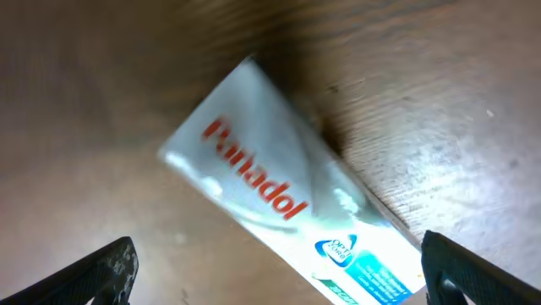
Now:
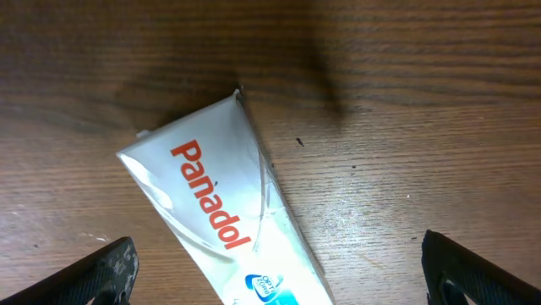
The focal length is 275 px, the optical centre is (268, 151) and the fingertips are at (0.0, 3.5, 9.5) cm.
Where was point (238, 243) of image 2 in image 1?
[296, 211]
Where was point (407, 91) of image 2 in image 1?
out of view
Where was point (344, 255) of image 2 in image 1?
[426, 202]
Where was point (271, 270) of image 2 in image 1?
[340, 232]
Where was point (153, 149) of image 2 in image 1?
[186, 138]
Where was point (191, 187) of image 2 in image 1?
[232, 165]
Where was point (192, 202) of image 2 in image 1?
[238, 181]
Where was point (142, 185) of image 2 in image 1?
[188, 177]
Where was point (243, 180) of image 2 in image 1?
[279, 144]
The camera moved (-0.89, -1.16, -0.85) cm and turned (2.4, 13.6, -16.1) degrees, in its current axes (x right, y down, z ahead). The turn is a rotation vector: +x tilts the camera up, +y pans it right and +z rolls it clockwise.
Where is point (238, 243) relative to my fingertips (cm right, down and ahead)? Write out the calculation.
Match in image 1: (296, 211)
Lens distortion: small
With the camera's turn undone = (296, 211) rotated by (-2.4, -13.6, 16.1) degrees = (211, 220)
Shift in x = 211 − 238 = -27 px
Pixels from centre = 211 − 268 = -57 px
Depth = (focal length × move right − pixels from centre × move ahead) ÷ shift = (275 × (-0.89) − (-57) × (-0.85)) ÷ (-27) = (-244.75 − 48.45) ÷ (-27) = -293.2 ÷ (-27) = 10.9 cm
Right of the camera = (x − centre x) × depth ÷ focal length = (238 − 268) × 10.9 ÷ 275 = -1.2 cm
Down from the camera = (y − centre y) × depth ÷ focal length = (243 − 151) × 10.9 ÷ 275 = 3.6 cm
From the fingertips = (right, down, depth) − fingertips = (-1.2, 3.6, 10.9) − (0.0, 3.5, 9.5) = (-1.2, 0.1, 1.4) cm
If I closed now, would that point be between the fingertips? maybe
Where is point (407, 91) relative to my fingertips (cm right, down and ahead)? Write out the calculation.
Match in image 1: out of view, so can't triangulate
Depth by eye ≈ 12.5 cm
Right of the camera = (x − centre x) × depth ÷ focal length = (407 − 268) × 12.5 ÷ 275 = 6.3 cm
Down from the camera = (y − centre y) × depth ÷ focal length = (91 − 151) × 12.5 ÷ 275 = -2.7 cm
From the fingertips = (right, down, depth) − fingertips = (6.3, -2.7, 12.5) − (0.0, 3.5, 9.5) = (6.3, -6.2, 3.0) cm
If I closed now, would that point be between the fingertips? no
